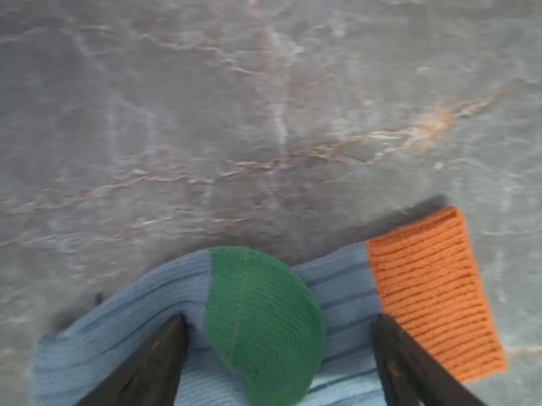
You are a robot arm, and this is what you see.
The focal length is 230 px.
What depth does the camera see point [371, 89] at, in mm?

91 millimetres, roughly.

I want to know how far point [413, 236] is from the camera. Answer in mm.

Depth: 91 millimetres.

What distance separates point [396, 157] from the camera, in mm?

93 millimetres or so.

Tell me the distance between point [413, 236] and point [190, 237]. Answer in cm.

Somewhere around 9.2 centimetres.

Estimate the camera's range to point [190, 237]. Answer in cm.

9.9 centimetres from the camera.

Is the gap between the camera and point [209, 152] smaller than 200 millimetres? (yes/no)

Yes

